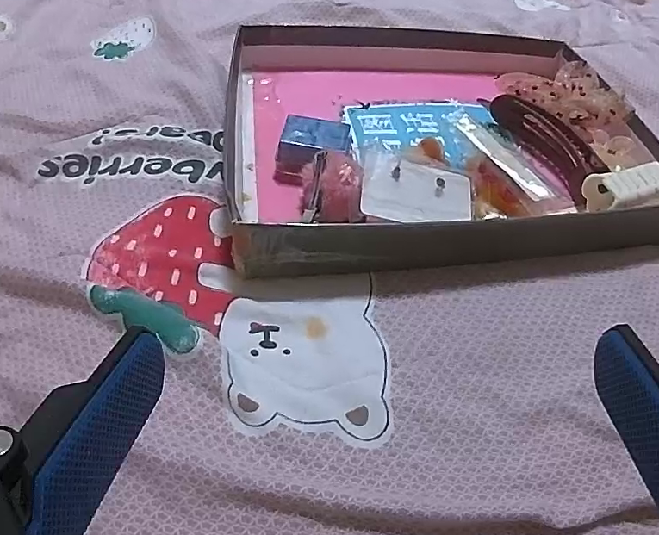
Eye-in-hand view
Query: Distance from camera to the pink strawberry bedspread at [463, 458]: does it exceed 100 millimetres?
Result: Yes.
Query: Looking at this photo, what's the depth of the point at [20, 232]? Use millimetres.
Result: Approx. 273 millimetres.
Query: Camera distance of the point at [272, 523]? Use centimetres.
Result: Approx. 18.7 centimetres.
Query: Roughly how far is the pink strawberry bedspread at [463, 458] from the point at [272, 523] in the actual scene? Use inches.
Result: Approx. 3.3 inches.
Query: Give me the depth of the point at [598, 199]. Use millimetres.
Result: Approx. 295 millimetres.
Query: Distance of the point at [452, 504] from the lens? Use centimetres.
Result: Approx. 19.5 centimetres.
